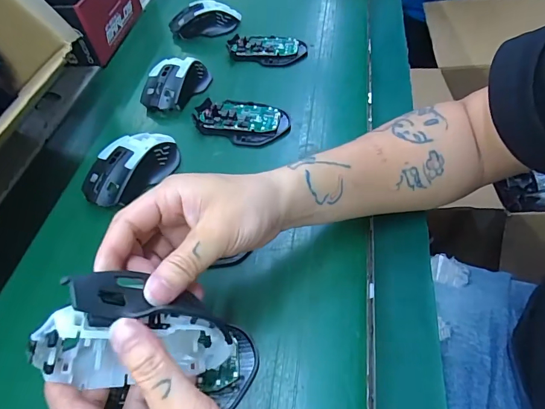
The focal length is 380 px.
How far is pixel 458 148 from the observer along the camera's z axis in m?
0.324

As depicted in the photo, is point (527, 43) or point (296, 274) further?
point (296, 274)

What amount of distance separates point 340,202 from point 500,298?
0.872 ft

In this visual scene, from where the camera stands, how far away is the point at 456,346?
415mm

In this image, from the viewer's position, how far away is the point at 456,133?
1.076 ft

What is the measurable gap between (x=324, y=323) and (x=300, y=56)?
1.285ft

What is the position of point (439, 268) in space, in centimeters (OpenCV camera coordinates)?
(21.0, 8.0, 48.2)

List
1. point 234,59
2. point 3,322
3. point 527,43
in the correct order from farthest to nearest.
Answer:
point 234,59, point 3,322, point 527,43

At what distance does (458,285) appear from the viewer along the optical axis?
17.91 inches

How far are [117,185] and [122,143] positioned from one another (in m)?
0.052

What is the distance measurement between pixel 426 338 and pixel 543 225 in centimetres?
33.5

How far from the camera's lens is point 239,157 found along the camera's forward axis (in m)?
0.451

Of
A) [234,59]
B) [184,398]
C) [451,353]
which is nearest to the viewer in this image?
[184,398]

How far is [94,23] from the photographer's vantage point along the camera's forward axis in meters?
0.551

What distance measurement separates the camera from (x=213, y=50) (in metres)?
0.612

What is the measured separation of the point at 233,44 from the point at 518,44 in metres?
0.390

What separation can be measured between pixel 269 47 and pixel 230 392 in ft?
1.524

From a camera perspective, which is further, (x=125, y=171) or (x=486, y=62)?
(x=486, y=62)

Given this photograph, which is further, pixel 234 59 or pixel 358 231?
pixel 234 59

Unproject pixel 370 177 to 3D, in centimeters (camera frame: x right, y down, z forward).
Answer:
(7.9, -2.2, 30.9)

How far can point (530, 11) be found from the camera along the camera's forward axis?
0.773 metres

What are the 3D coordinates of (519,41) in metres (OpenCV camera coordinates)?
(0.189, -0.125, 0.293)

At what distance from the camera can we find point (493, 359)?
0.396 metres
